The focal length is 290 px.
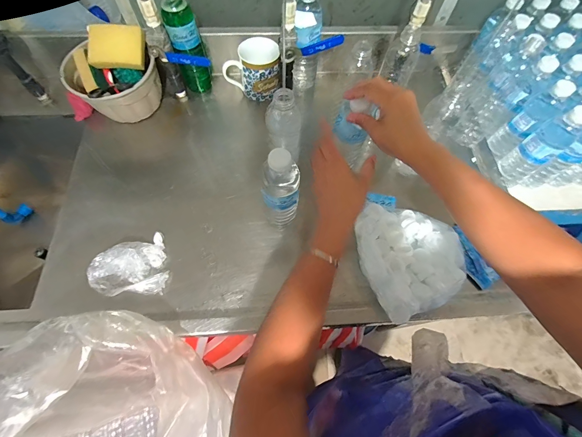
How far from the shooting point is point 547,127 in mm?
543

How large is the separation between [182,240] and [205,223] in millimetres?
52

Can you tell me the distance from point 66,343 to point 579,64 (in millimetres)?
979

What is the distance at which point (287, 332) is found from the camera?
335 millimetres

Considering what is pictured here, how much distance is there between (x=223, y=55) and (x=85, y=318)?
2.073 feet

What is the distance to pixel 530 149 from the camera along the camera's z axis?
1.828 feet

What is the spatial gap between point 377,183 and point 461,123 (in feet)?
0.820

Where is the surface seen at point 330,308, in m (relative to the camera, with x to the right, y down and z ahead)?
(0.070, 0.158, 0.514)

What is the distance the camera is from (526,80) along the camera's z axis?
56.1 centimetres

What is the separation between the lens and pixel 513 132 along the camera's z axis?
1.947 feet

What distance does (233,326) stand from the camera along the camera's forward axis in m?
0.485

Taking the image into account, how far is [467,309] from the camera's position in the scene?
1.652ft

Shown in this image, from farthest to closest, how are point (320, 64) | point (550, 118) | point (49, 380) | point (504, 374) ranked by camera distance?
point (320, 64), point (550, 118), point (49, 380), point (504, 374)

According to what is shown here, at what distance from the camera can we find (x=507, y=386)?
240 mm

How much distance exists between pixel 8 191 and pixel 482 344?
6.414 ft

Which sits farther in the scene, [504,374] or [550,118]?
[550,118]

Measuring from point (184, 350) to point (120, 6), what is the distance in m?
0.723

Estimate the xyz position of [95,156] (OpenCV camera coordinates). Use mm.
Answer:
(-424, -133, 632)

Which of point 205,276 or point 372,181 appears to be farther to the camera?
point 372,181

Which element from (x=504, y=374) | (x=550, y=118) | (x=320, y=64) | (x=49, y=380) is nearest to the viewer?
(x=504, y=374)

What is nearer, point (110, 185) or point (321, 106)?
point (110, 185)

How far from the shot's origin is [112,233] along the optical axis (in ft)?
1.827

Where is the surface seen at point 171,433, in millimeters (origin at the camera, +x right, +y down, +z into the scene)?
(-180, 323, 439)
